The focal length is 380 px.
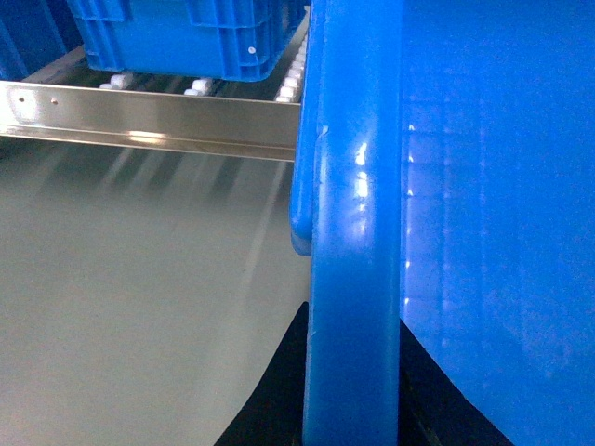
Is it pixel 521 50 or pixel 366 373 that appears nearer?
pixel 366 373

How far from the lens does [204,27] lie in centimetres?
56.5

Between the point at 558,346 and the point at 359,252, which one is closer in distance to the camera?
the point at 359,252

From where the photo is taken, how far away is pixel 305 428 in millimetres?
62

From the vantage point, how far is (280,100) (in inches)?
22.18

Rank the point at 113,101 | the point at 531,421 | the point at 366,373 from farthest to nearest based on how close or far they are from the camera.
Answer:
the point at 113,101 → the point at 531,421 → the point at 366,373

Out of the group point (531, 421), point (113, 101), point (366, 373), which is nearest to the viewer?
point (366, 373)

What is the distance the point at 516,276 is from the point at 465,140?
0.088 m

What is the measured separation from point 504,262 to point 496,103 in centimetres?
10.2

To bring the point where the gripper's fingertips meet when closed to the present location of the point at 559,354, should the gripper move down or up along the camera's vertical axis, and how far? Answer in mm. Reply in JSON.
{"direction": "down", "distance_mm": 45}

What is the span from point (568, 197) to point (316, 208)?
8.58 inches

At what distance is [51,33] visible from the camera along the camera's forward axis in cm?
67.2

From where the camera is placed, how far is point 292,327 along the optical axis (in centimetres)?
8.1

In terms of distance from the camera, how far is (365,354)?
0.063 metres

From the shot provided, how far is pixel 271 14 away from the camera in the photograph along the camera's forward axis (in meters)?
0.585

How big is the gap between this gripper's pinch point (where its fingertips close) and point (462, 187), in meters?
0.162

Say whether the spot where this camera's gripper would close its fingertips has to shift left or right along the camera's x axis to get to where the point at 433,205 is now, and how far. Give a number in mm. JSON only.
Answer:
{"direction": "right", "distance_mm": 69}

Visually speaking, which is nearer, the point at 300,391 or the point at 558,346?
the point at 300,391

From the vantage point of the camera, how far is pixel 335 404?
6.1 centimetres

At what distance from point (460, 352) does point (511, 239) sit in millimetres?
74

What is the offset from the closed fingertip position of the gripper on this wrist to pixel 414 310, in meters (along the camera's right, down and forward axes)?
(0.053, 0.023, 0.114)

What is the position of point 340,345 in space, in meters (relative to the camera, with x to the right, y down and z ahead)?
(0.006, 0.019, 0.063)

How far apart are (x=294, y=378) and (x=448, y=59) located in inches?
9.43

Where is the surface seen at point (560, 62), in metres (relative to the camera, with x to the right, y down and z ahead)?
(0.162, -0.108, 0.237)

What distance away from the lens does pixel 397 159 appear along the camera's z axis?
7.2cm

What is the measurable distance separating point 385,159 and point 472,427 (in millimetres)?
49

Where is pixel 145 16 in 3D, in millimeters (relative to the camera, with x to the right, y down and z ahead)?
(-244, -330, 567)
